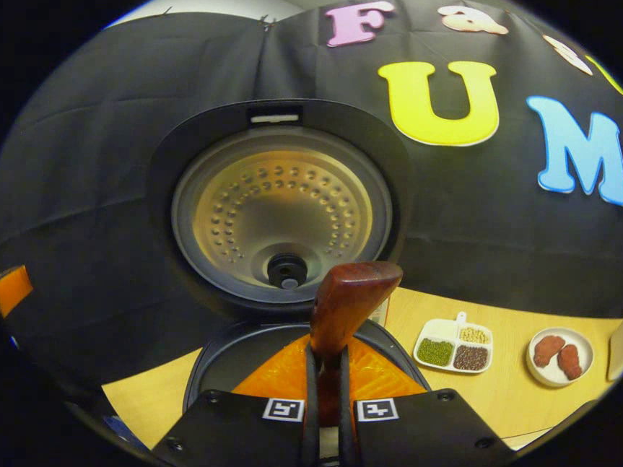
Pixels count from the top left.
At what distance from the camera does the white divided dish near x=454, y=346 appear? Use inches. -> 13.6
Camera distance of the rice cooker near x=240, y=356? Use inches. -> 7.1
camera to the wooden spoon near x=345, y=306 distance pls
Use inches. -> 3.3
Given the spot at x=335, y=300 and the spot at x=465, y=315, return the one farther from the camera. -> spot at x=465, y=315
